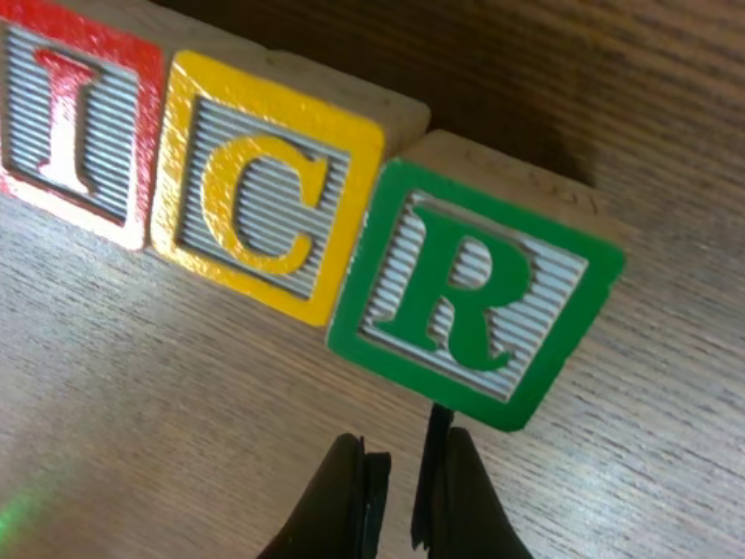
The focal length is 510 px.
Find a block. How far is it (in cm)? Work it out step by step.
Pixel: (483, 274)
Opposite edges: (363, 232), (586, 327)
Apparent size = √((586 - 363)² + (327 - 232)²) = 242 px
Real size ≈ 2.9 cm
Depth = focal length · real size / apparent size = 510 · 2.9 / 242 = 6.1 cm
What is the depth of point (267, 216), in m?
0.067
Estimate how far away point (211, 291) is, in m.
0.112
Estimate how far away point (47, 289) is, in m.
0.128
